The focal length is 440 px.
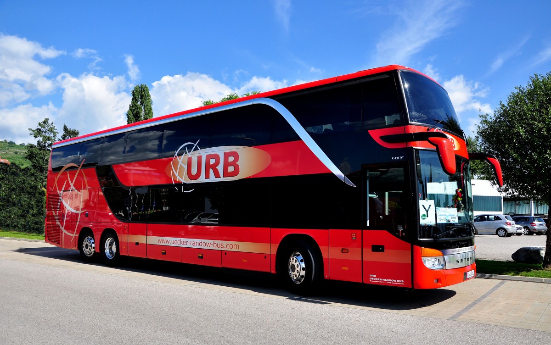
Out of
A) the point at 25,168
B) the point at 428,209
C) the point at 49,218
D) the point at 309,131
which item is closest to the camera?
the point at 428,209

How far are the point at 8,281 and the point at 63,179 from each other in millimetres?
6980

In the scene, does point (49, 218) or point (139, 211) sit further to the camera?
point (49, 218)

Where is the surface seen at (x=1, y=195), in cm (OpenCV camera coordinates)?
(-2324, 196, 3697)

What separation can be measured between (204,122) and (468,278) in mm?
7413

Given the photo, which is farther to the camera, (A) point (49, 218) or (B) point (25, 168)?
(B) point (25, 168)

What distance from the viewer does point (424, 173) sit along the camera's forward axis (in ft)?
26.2

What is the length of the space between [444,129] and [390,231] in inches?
93.6

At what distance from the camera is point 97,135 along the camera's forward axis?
15.5m

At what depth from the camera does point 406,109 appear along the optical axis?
8.03 meters

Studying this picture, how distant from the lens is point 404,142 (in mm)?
7945

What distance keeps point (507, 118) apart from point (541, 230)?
26.2 metres

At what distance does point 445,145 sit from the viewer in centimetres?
725

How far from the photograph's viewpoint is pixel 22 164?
49750mm

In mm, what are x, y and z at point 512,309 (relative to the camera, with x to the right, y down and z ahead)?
(4254, 2459, 7828)

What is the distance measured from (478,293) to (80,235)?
13354 mm

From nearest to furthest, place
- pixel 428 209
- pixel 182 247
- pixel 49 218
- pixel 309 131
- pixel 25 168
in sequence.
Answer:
pixel 428 209
pixel 309 131
pixel 182 247
pixel 49 218
pixel 25 168

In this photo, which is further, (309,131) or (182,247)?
(182,247)

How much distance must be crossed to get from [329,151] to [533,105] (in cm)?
694

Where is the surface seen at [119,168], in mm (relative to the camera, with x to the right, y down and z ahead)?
(-5138, -144, 14383)

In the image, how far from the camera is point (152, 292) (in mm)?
9508

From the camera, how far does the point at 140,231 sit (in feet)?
44.5

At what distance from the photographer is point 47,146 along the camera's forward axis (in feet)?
127
